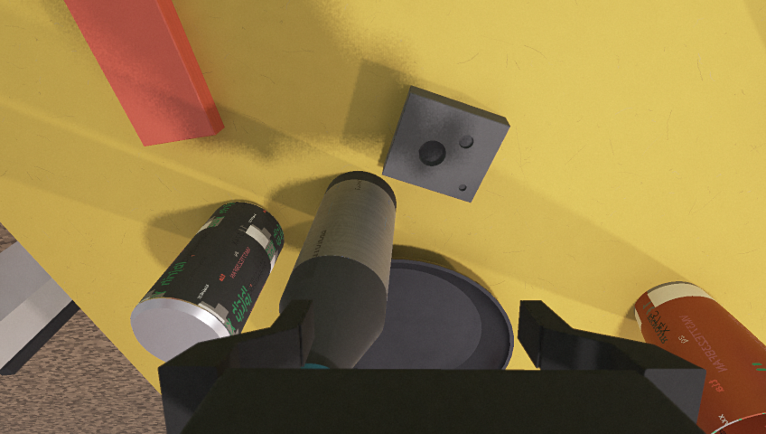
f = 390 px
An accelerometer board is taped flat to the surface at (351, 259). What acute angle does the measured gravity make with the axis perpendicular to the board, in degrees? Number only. 89
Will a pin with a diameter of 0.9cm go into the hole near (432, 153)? Yes
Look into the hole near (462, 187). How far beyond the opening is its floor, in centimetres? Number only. 0.3
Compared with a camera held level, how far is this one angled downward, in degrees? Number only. 57
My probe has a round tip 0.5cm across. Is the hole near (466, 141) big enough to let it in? Yes
